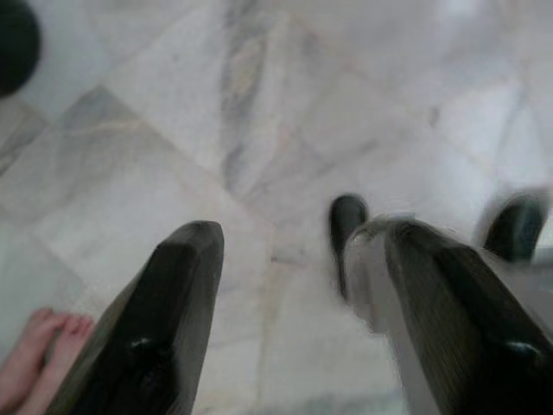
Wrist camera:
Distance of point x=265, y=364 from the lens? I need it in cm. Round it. Maybe 67 cm.
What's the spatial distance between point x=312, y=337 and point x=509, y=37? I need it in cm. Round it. Somewhere around 64 cm.
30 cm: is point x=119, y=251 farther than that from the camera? Yes
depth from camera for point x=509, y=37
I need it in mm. Roughly 607 mm.
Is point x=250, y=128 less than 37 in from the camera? Yes
